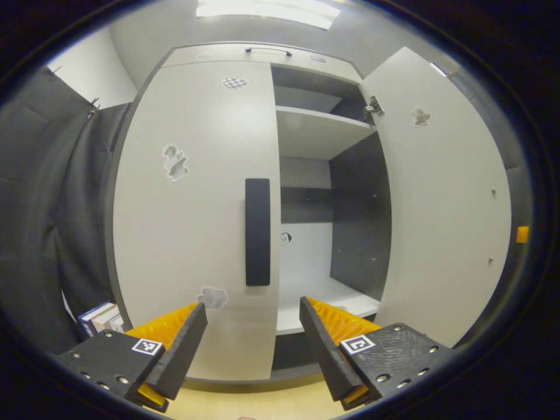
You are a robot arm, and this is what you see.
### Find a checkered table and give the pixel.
This image doesn't seem to have a checkered table in it.

